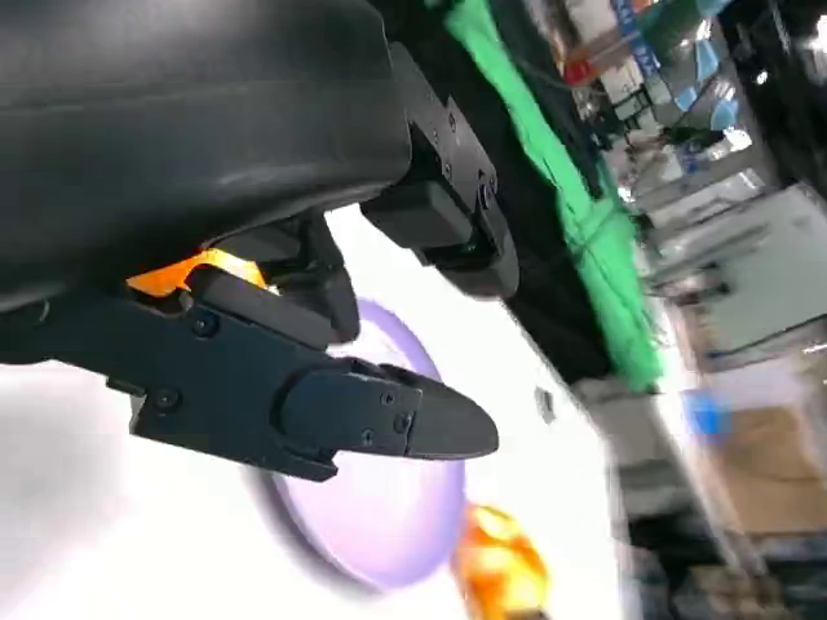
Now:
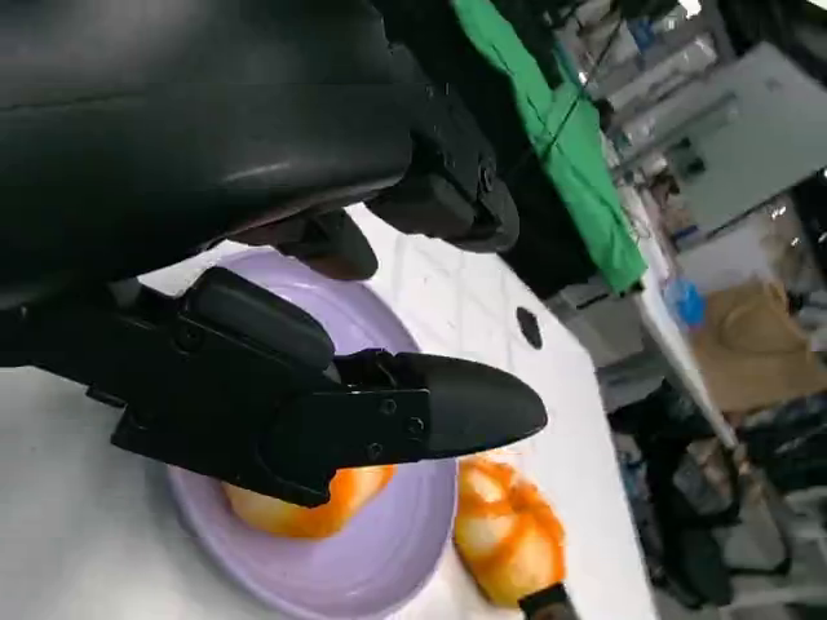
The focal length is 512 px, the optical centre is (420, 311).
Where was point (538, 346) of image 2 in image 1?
[549, 421]
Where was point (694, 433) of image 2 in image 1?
[701, 555]
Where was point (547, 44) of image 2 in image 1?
[592, 159]
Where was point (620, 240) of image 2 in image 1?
[639, 341]
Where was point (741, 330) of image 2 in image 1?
[755, 450]
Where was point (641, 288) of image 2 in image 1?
[658, 393]
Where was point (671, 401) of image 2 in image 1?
[680, 515]
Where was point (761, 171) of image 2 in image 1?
[783, 299]
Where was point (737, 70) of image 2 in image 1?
[767, 206]
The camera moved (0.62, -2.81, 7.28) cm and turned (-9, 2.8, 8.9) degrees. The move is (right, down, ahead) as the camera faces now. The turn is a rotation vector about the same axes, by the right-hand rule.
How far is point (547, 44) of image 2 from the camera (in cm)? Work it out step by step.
In image 1: (592, 159)
Lens distortion: small
Corrected for the turn = (592, 159) rotated by (9, -2.8, -8.9) degrees = (542, 45)
Disparity in x = 542 - 547 = -5 px, too small to triangulate
Depth by eye ~ 104.4 cm
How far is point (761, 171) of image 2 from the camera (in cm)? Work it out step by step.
In image 1: (783, 299)
Lens distortion: small
Corrected for the turn = (783, 299) rotated by (9, -2.8, -8.9) degrees = (743, 165)
Disparity in x = 743 - 761 = -18 px
Pixels from centre = 743 - 420 = 323 px
Depth = (focal length * move right - pixels from centre * move ahead) / disparity = (512 * 0.62 - 323 * 7.28) / (-18) = (317.44 - 2351.44) / (-18) = -2034 / (-18) = 113.0 cm
